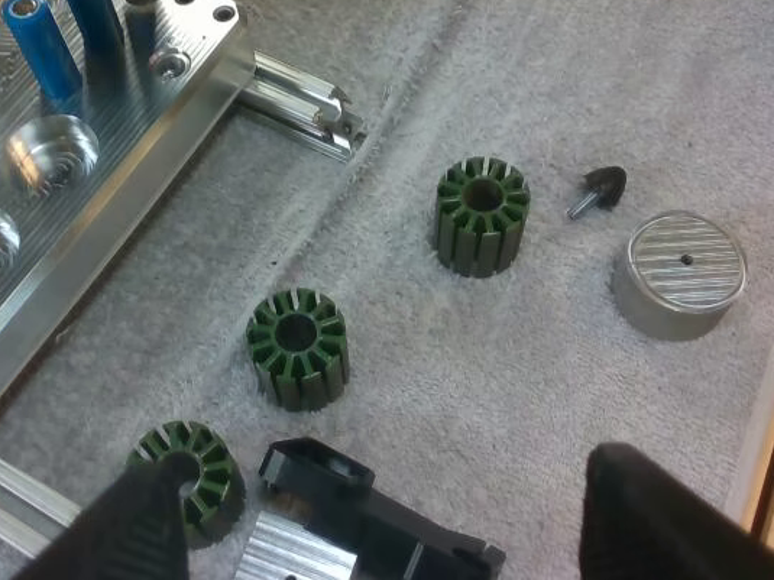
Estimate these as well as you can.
Which way does the blue cylinder located at (28, 16) travel if it's shoved outward, away from the photo's middle, left or right?
Answer:
left
If your gaze crosses the photo side to side and lands on the blue cylinder located at (28, 16) earlier than the metal fixture located at (680, 268), which edge is it heading toward, left or right?
Answer:
right
If the metal fixture located at (680, 268) were knocked straight sideways toward the closer of the photo's left and right edges, which edge would it head for, right or left?
Answer:
right
